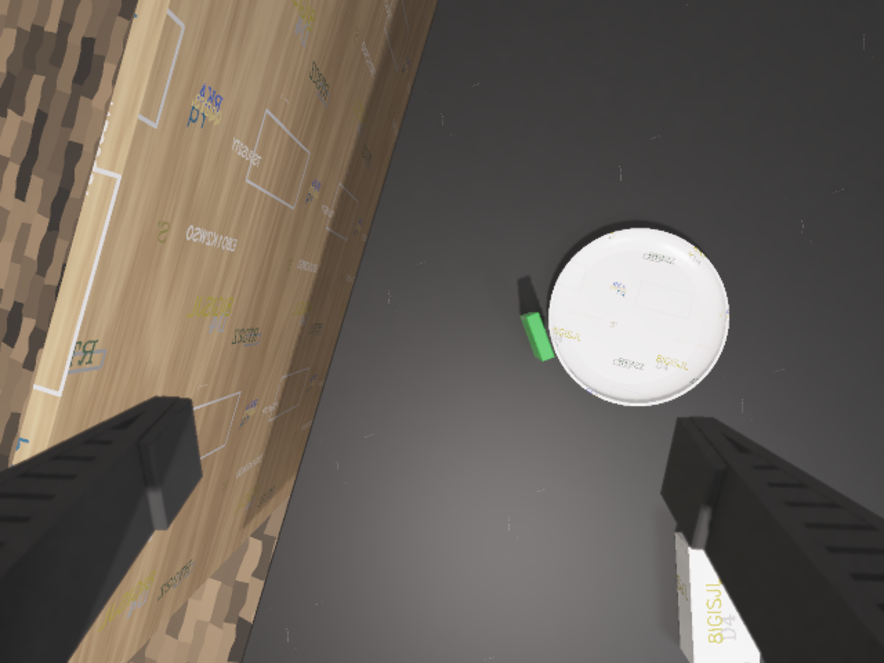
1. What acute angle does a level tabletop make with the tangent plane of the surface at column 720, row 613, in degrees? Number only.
0
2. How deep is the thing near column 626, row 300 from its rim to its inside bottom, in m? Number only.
0.010
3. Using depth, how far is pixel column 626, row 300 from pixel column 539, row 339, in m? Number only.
0.097
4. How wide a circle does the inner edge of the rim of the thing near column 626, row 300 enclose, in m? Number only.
0.143
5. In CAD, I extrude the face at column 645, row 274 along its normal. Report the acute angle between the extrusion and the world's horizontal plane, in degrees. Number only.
90
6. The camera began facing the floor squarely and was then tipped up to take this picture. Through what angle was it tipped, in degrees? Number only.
3
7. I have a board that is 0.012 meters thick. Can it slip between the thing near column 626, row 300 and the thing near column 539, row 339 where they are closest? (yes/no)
No
